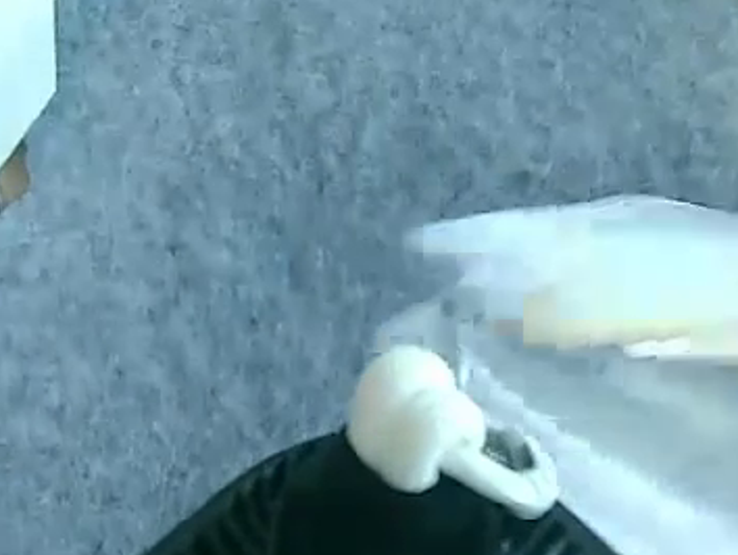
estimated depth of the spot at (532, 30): 32.1cm
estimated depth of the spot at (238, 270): 26.4cm
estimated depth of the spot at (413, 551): 10.5cm
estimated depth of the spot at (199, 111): 27.7cm
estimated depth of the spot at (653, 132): 32.1cm
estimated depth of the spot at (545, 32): 32.2cm
